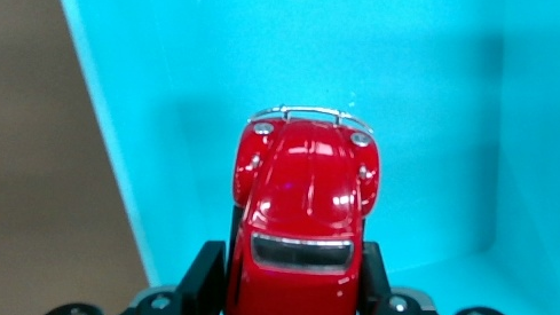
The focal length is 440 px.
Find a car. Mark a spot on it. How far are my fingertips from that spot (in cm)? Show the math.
Where the fingertips would meet: at (292, 266), depth ≈ 16.4 cm
Car: at (308, 163), depth ≈ 14.1 cm
Ahead = object depth - fingertip depth = 14.1 - 16.4 = -2.3 cm
Right of the fingertips ≈ 0.7 cm
Down from the fingertips ≈ -4.1 cm
Straight-line distance = sqrt(ahead^2 + right^2 + down^2) = sqrt((-2.3)^2 + 0.7^2 + (-4.1)^2) = 4.8 cm
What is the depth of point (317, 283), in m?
0.125
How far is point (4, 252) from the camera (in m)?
0.284
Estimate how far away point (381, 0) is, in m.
0.278
